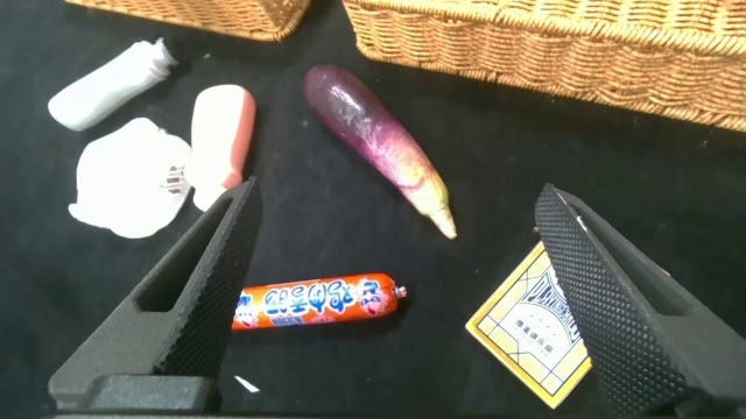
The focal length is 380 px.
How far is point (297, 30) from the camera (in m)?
0.36
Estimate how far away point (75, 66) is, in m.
0.45
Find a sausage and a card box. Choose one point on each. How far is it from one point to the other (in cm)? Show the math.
Sausage: at (315, 304), depth ≈ 24.3 cm
Card box: at (530, 326), depth ≈ 20.6 cm
Gap in the image plane ≈ 12.3 cm
Depth gap = 24.3 − 20.6 = 3.7 cm
Distance = √(gap in the image plane² + depth gap²) = √(12.3² + 3.7²) = 12.8 cm
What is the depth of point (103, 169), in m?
0.33
